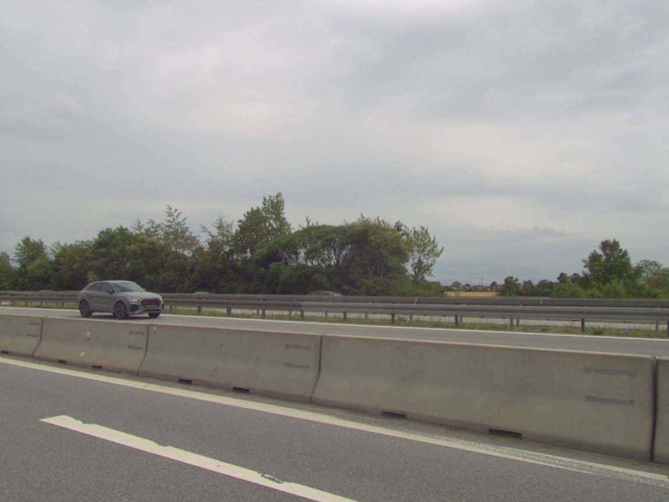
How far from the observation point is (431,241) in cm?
5982

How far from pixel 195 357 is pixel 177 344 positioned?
1.55 feet

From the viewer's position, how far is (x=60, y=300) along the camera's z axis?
82.3ft

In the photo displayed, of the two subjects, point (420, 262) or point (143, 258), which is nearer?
point (420, 262)

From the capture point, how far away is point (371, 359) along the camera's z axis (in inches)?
263

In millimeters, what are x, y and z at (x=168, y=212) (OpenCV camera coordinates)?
(-22286, -5137, 76646)

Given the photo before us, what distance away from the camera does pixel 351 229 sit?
56.4 metres

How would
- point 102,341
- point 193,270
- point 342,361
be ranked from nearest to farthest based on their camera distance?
point 342,361, point 102,341, point 193,270

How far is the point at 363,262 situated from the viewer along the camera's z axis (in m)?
53.6

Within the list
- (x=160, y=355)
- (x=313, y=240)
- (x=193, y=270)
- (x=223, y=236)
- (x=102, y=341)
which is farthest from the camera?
(x=223, y=236)

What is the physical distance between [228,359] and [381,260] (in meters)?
45.3

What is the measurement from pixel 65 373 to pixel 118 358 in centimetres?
91

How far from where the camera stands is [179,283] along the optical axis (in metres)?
69.2

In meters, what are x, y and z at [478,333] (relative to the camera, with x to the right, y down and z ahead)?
(4.03, 2.28, 16.97)

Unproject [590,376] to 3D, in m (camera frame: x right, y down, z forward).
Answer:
(2.25, 1.08, 5.39)

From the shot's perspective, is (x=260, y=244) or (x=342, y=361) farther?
(x=260, y=244)

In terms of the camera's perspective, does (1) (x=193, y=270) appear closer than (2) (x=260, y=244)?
No

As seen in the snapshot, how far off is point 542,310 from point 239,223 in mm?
51633

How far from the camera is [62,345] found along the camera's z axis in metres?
10.6

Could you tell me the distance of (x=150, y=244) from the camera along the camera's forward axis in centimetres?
7722

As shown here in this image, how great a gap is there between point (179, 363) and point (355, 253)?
4604cm

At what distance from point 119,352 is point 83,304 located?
644 inches

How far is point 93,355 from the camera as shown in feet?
32.3
